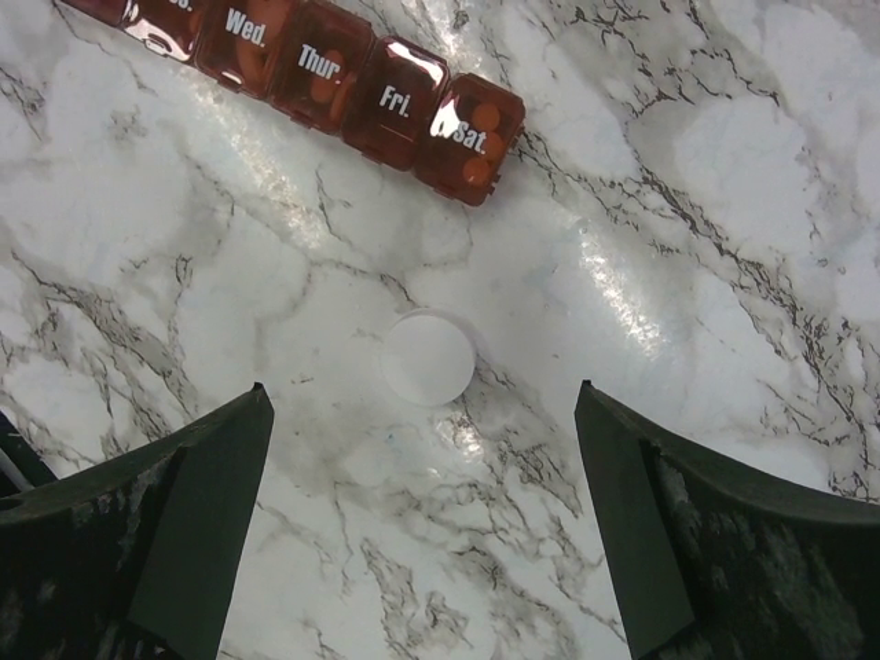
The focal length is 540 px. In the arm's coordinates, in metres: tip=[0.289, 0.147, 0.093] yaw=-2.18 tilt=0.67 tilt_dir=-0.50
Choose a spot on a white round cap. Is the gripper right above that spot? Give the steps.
White round cap: pixel (429, 356)
Where the gripper would land: (444, 346)
Error right in the picture ≈ -0.006 m
Error up in the picture ≈ -0.004 m
Picture right, in the arm's axes = (cos(yaw), sin(yaw)) = (cos(-2.18), sin(-2.18)) = (-0.572, -0.820)
Picture up, in the arm's axes = (-sin(yaw), cos(yaw)) = (0.820, -0.572)
Move = error right · picture right + error up · picture up = -0.006 · (-0.572, -0.820) + (-0.004) · (0.820, -0.572) = (0.000, 0.007) m
New position = tip + move = (0.289, 0.147) + (0.000, 0.007) = (0.289, 0.154) m
Length of the move = √(0.000² + 0.007²) = 0.007 m
Lined up (within 0.02 m)? 0.007 < 0.02, so yes
